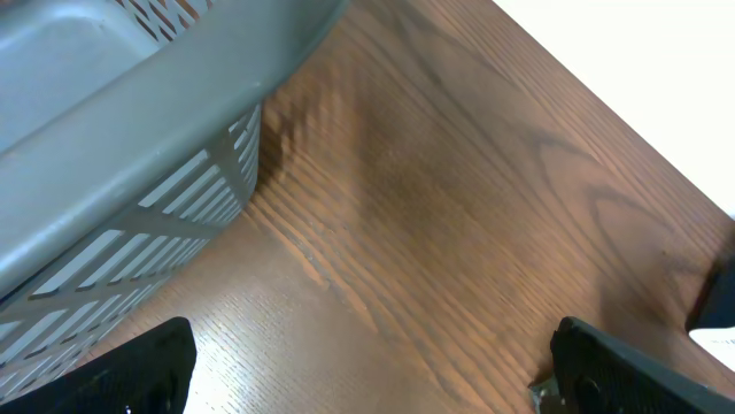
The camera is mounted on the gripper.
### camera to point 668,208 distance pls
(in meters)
About 0.41 m

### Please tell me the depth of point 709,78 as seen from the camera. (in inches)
About 13 in

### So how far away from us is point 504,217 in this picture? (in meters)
About 0.37 m

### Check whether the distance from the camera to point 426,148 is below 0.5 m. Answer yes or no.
Yes

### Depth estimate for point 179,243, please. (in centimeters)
About 20 cm

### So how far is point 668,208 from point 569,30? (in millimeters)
About 224 mm

